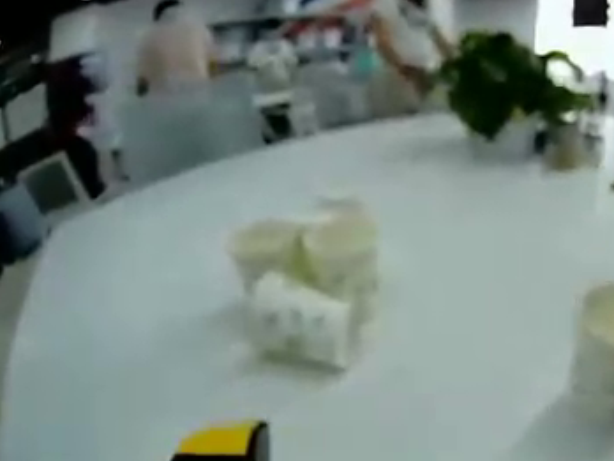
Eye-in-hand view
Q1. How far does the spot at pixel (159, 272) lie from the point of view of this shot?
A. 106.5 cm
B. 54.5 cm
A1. B

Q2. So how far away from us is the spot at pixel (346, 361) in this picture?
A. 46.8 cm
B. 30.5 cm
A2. B

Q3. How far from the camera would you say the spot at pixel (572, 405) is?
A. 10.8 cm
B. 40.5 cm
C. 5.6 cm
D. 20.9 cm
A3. D

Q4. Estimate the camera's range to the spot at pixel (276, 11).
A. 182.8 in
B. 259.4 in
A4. A

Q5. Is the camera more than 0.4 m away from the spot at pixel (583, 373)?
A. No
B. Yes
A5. A

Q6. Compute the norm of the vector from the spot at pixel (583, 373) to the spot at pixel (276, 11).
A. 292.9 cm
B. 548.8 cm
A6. B

